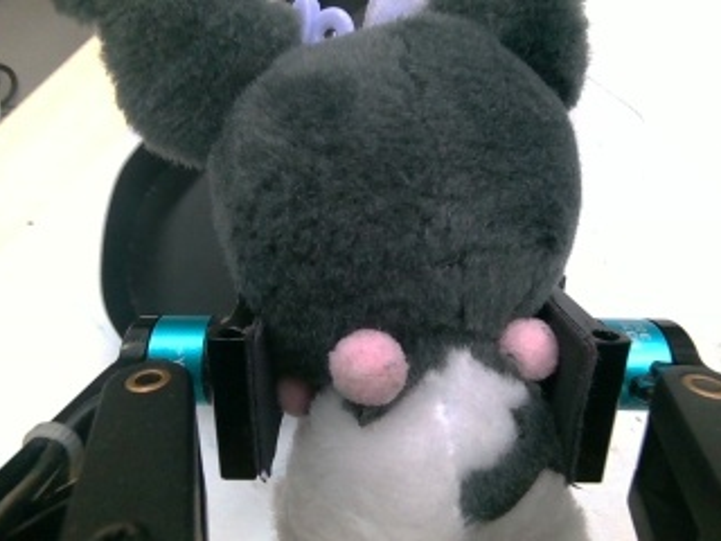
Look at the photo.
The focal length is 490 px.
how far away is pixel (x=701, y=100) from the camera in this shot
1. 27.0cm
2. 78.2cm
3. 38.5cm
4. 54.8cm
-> 1. 27.0cm
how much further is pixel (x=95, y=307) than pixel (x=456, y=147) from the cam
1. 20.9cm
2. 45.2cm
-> 1. 20.9cm
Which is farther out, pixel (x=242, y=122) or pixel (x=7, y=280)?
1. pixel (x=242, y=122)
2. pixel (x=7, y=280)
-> 2. pixel (x=7, y=280)
